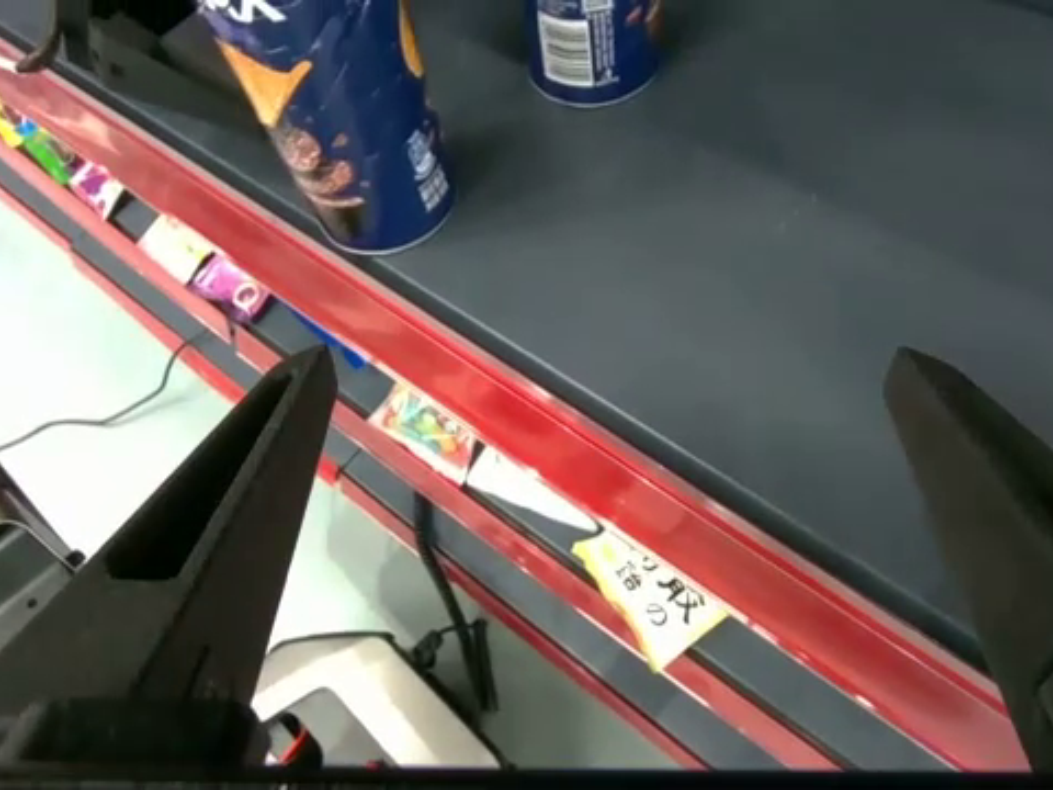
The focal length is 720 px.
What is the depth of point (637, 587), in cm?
62.2
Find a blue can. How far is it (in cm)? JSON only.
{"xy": [319, 53], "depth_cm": 22.2}
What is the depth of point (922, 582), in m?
0.220
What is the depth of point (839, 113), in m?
0.320
